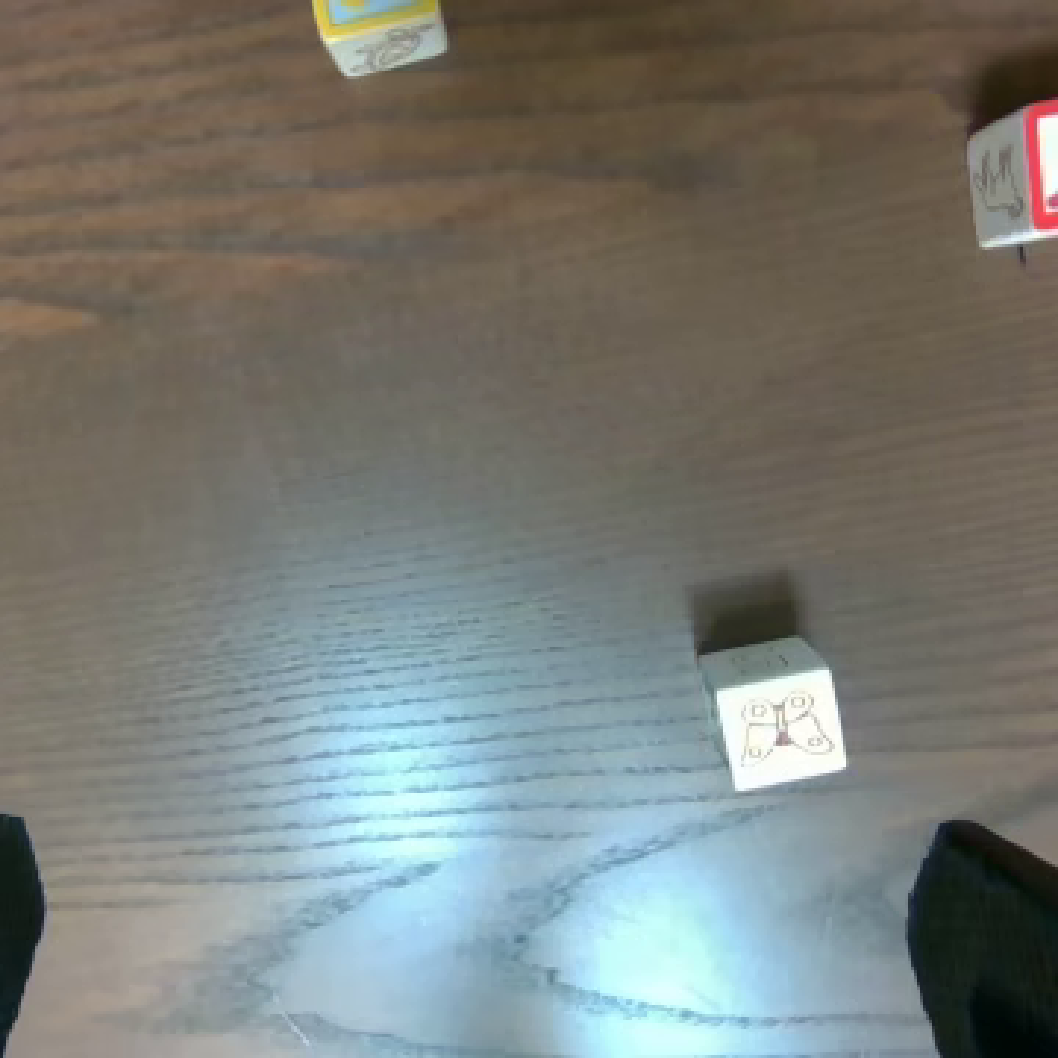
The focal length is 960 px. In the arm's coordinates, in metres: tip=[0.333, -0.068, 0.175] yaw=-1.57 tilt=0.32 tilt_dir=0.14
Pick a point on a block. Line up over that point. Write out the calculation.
Block: at (768, 677)
Going straight down, the gripper lands at: (492, 559)
Gap right in the image: about 0.072 m
Gap up in the image: about -0.024 m
Image right, in the arm's axes = (cos(yaw), sin(yaw)) = (cos(-1.57), sin(-1.57)) = (0.001, -1.000)
Image up, in the arm's axes = (-sin(yaw), cos(yaw)) = (1.000, 0.001)
Move = gap right * image right + gap up * image up = 0.072 * (0.001, -1.000) + (-0.024) * (1.000, 0.001) = (-0.024, -0.072) m
Target = tip + move = (0.333, -0.068) + (-0.024, -0.072) = (0.309, -0.140) m
Length of the move = sqrt((-0.024)^2 + (-0.072)^2) = 0.076 m
Lined up before moving (within 0.02 m)? 0.076 >= 0.02, so no
